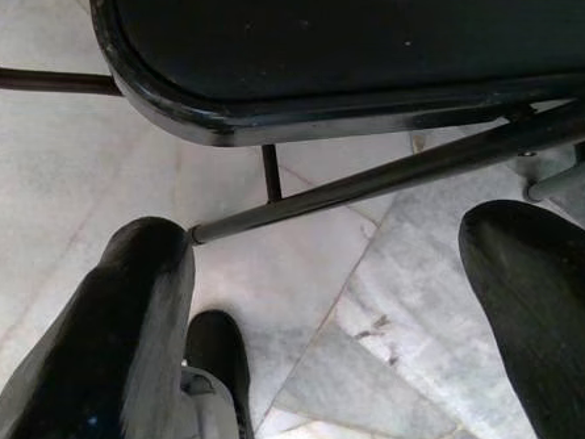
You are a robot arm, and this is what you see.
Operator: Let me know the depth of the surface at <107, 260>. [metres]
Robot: 0.082
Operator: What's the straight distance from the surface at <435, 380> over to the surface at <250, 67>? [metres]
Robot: 0.531
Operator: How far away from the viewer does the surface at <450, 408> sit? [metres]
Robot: 0.652
